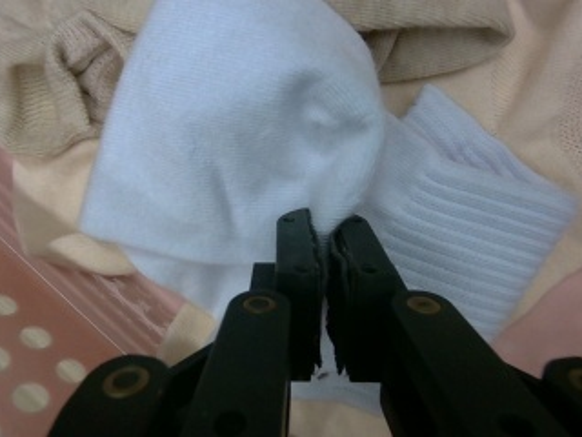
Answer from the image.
From where the picture was taken, the beige socks at (37, 82) is about 12.3 cm away.
From the lens, point (444, 237) is about 9.7 cm away.
The camera sees point (135, 224) at a depth of 9.2 cm.
Measured from the camera, point (464, 77) is 11.7 cm away.
A straight line from the beige socks at (37, 82) to point (188, 254) would be 8.1 cm long.
In camera coordinates, point (188, 254) has a depth of 9.4 cm.
Relative to the camera, point (470, 57) sits at a depth of 11.3 cm.
